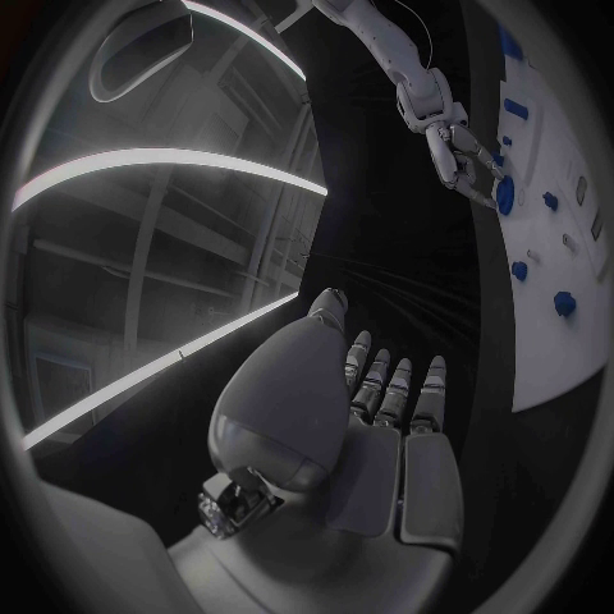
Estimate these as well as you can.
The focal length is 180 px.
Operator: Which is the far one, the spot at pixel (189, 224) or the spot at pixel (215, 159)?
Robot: The spot at pixel (189, 224) is farther.
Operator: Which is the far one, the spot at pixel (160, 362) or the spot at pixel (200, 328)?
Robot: The spot at pixel (200, 328) is farther.
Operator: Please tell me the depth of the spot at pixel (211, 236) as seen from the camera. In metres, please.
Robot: About 2.14 m from the camera.
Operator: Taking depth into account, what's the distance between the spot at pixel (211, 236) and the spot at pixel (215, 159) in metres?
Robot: 1.07 m
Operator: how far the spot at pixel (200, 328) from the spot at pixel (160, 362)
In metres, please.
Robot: I get 1.39 m.
